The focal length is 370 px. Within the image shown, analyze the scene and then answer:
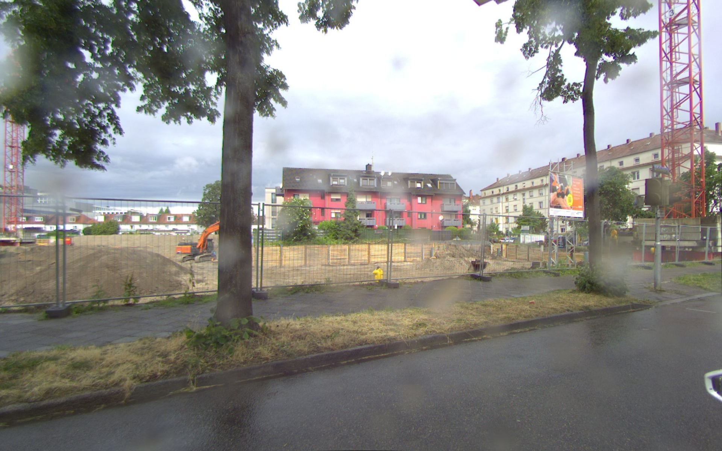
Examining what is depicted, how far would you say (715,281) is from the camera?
37.5 feet

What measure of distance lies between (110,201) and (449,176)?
2696 inches

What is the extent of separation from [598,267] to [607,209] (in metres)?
44.2

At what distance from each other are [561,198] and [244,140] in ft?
57.2

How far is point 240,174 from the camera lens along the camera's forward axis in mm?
4721

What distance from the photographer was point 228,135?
4.61 m

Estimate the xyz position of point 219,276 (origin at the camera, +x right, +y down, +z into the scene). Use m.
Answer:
(-1.80, 0.57, 4.60)

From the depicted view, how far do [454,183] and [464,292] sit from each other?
66558 mm

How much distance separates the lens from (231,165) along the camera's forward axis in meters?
4.65

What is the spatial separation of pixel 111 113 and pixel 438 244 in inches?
2105

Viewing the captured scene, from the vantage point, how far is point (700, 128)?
94.9ft

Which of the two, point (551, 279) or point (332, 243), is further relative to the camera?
point (332, 243)

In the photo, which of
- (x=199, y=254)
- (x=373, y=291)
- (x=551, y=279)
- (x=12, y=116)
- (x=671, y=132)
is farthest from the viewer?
(x=199, y=254)

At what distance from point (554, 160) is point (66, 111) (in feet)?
61.2

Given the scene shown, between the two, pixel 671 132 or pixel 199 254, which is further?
pixel 199 254

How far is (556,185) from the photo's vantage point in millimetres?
17945

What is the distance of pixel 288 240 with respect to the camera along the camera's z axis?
46.1m

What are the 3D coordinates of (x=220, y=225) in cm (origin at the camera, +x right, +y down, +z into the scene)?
(-178, -3, 462)

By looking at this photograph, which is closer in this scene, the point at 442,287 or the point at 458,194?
the point at 442,287

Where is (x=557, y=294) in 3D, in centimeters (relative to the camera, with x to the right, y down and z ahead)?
(435, 144, 833)

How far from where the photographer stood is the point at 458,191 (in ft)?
236

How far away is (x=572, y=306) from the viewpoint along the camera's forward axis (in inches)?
295

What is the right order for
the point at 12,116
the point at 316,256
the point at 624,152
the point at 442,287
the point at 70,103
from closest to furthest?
the point at 12,116 < the point at 70,103 < the point at 442,287 < the point at 316,256 < the point at 624,152
